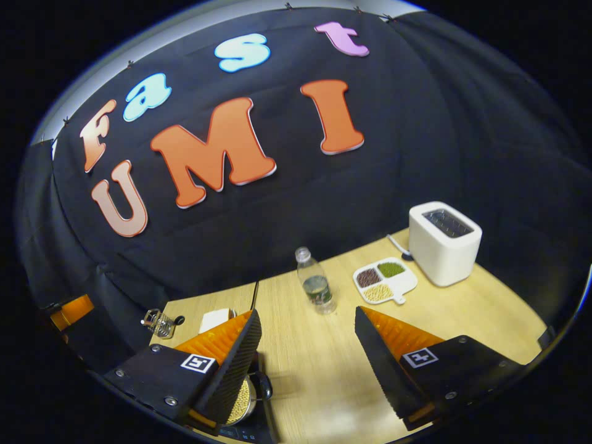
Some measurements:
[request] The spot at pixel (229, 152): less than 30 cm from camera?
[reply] No.
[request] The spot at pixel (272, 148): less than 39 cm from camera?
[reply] No.
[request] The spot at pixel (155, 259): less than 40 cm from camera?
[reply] No.
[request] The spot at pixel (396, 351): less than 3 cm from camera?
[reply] No.
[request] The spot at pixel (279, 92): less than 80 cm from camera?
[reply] Yes.
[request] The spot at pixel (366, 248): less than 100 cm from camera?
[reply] Yes.
